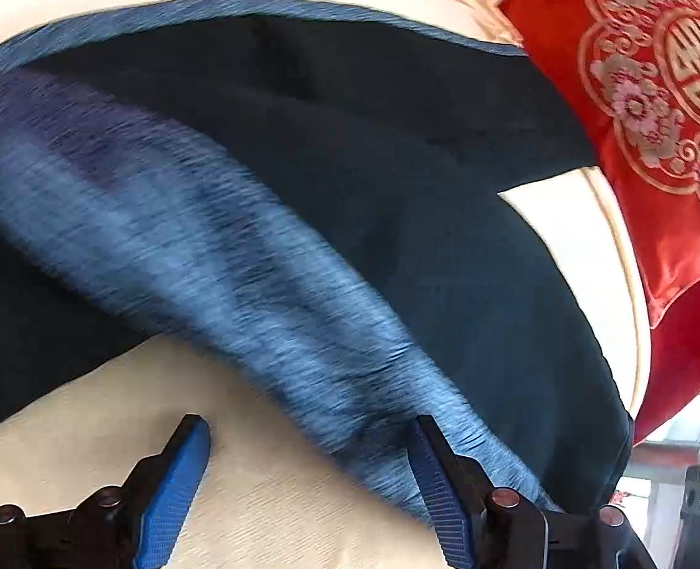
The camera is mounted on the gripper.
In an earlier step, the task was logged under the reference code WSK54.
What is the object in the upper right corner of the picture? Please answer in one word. Cushion
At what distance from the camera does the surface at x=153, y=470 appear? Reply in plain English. 0.072 metres from the camera.
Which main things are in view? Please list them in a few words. Black and blue fabric, red cushion, cream surface, gripper jaws
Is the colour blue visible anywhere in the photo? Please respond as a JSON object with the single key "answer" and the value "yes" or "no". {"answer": "yes"}
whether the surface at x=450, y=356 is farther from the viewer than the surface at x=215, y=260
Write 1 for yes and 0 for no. 1
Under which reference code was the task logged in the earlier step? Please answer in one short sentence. The task was logged under the reference code WSK54.
